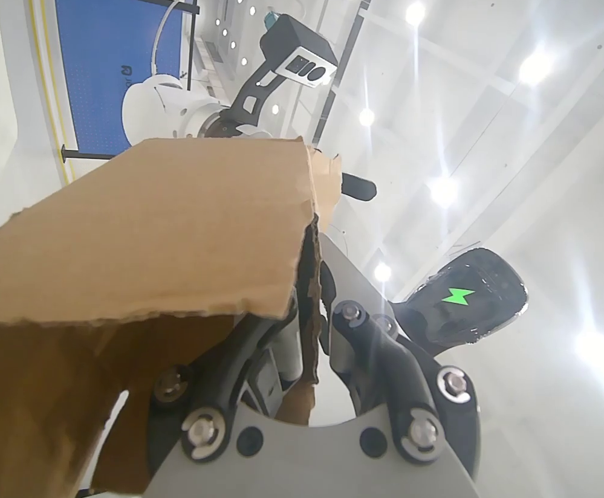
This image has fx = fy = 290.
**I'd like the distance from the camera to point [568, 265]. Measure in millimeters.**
Maybe 2747 mm.

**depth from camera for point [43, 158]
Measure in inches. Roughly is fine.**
Depth: 91 in.

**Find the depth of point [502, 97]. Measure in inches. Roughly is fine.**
Around 127 in.

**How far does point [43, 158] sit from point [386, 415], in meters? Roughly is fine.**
3.19 m

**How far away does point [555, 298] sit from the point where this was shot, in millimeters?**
About 2852 mm from the camera.

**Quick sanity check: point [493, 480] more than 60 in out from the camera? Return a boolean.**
true

